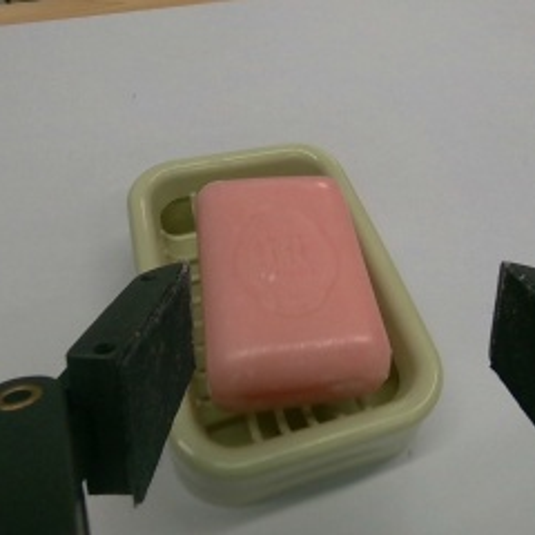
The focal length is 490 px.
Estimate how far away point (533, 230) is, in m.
0.226
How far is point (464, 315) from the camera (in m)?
0.196
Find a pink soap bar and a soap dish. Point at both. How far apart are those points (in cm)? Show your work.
Pink soap bar: at (293, 324), depth ≈ 13.6 cm
Soap dish: at (248, 455), depth ≈ 12.9 cm
Offset in the image plane ≈ 3.6 cm
Depth offset = 13.6 - 12.9 = 0.7 cm
Straight-line distance = √(offset in the image plane² + depth offset²) = √(3.6² + 0.7²) = 3.7 cm
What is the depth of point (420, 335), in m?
0.153
